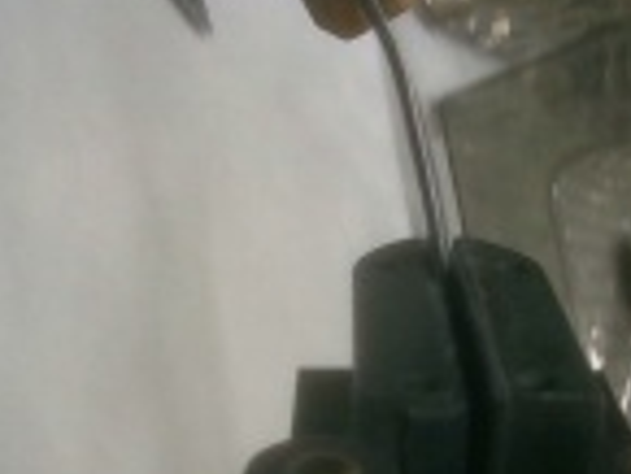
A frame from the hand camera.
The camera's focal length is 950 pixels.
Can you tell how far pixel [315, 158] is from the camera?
Close to 22.5cm.
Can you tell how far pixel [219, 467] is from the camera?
Close to 17.1cm.
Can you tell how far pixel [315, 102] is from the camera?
Close to 23.2cm.
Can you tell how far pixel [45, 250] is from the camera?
Close to 15.3cm.
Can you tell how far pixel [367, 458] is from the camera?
Close to 7.1cm.
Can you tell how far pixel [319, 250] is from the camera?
Close to 21.7cm.
